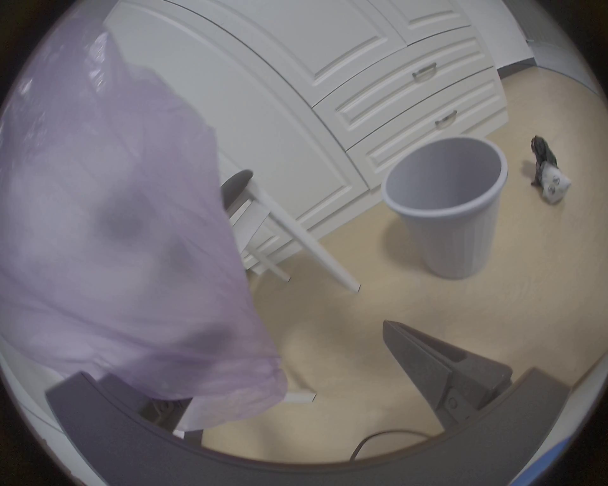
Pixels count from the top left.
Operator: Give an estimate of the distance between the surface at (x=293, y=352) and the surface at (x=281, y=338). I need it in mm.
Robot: 93 mm.
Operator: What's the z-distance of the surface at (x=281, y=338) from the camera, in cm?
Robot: 56.4 cm.
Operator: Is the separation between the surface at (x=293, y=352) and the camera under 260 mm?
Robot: No.
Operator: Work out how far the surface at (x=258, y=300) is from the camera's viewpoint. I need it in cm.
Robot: 83.8 cm.
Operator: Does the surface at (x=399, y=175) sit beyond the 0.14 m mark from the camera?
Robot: Yes.
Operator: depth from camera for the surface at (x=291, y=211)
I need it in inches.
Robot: 27.2 in.
